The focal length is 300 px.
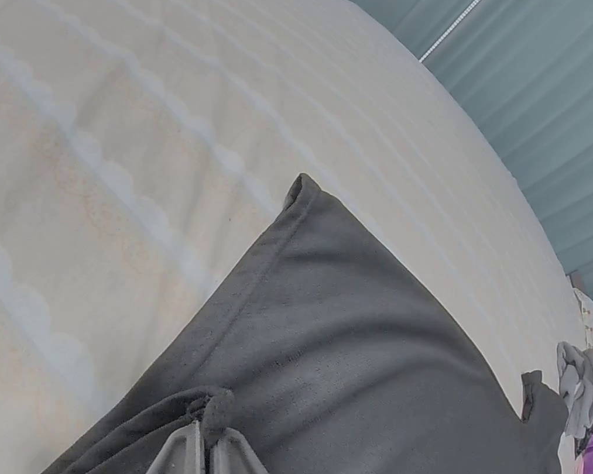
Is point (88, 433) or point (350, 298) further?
point (350, 298)

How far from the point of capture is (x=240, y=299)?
0.493ft

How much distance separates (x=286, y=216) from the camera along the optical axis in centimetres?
19.2

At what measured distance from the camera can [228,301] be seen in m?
0.147

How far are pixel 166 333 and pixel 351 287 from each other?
0.389 feet

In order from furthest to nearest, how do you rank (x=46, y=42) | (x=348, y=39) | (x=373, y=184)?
(x=348, y=39), (x=373, y=184), (x=46, y=42)

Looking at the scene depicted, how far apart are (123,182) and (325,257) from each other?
12.7cm

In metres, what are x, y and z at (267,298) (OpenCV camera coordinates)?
(-0.015, 0.032, 0.159)

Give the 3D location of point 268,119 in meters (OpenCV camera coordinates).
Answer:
(-0.020, -0.098, 0.251)

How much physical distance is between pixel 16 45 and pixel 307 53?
13.44 inches

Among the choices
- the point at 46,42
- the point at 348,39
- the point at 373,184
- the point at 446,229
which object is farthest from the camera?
the point at 348,39

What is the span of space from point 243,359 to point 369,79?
0.496m

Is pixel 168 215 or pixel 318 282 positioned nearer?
pixel 168 215

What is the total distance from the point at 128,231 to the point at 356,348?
0.144m

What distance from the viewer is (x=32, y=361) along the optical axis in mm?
83

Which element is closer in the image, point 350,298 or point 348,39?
point 350,298

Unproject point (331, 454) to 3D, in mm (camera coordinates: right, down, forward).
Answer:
(24, 110, 137)

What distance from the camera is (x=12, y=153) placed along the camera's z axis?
112 mm

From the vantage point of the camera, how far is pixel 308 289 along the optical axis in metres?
0.175

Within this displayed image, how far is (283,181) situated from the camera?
0.223 metres

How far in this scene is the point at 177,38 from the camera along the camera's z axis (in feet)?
0.812

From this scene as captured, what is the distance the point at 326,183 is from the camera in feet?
0.834

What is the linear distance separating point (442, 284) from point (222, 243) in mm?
232
